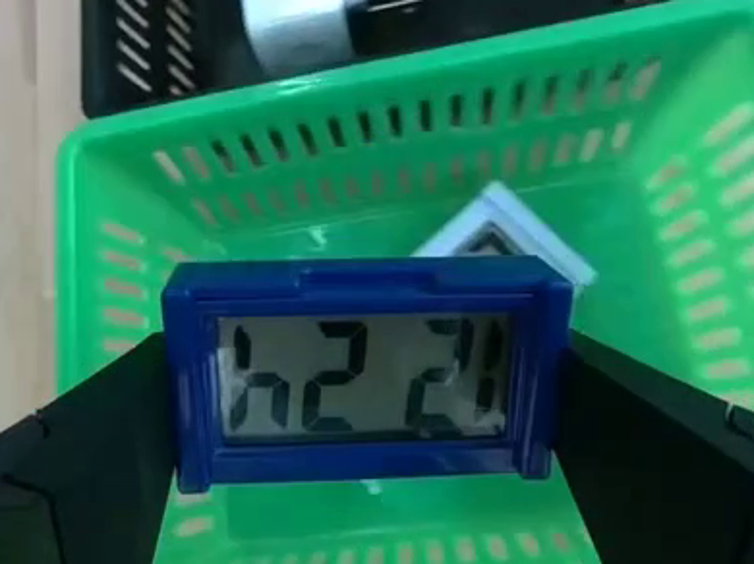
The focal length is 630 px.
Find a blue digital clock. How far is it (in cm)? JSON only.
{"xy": [366, 379], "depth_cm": 9.6}
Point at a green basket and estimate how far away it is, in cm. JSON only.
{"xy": [708, 282], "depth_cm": 14.5}
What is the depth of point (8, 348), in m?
0.194
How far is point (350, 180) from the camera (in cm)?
16.4
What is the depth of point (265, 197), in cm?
16.8
